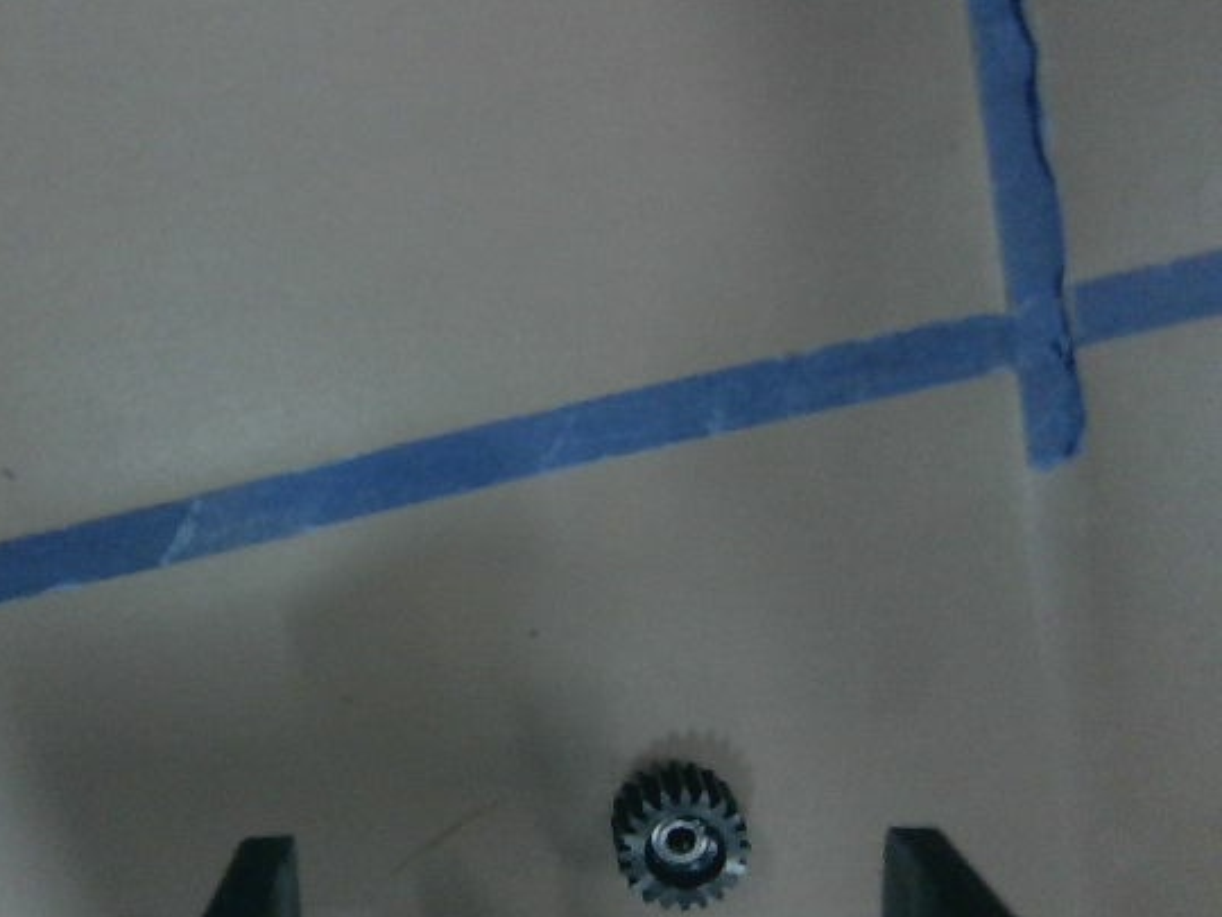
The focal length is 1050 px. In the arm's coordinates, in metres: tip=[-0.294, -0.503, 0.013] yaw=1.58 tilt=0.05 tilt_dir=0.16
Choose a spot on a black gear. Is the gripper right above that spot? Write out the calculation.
Black gear: at (682, 843)
Where the gripper would land: (576, 801)
Offset right in the picture ≈ 0.018 m
Offset up in the picture ≈ -0.007 m
Picture right, in the arm's axes = (cos(yaw), sin(yaw)) = (cos(1.58), sin(1.58)) = (-0.009, 1.000)
Picture up, in the arm's axes = (-sin(yaw), cos(yaw)) = (-1.000, -0.009)
Move = offset right * picture right + offset up * picture up = 0.018 * (-0.009, 1.000) + (-0.007) * (-1.000, -0.009) = (0.007, 0.018) m
Target = tip + move = (-0.294, -0.503) + (0.007, 0.018) = (-0.287, -0.485) m
Length of the move = sqrt(0.007^2 + 0.018^2) = 0.019 m
Lined up (within 0.02 m)? 0.019 < 0.02, so yes
